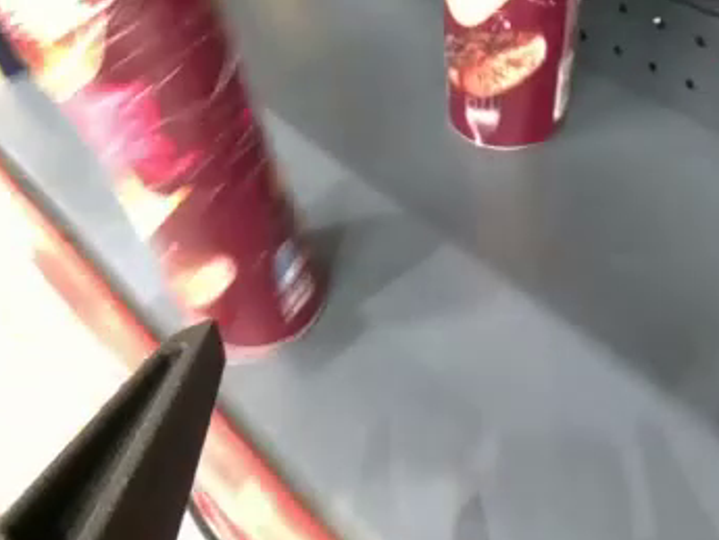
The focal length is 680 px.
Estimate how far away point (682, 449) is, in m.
0.279
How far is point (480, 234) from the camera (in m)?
0.362
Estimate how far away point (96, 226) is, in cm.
38.0
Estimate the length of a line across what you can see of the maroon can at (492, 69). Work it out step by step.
Physical size ≈ 6.6 cm
Edges: (449, 69), (569, 69)
Size in pixels = 569 - 449 = 120 px
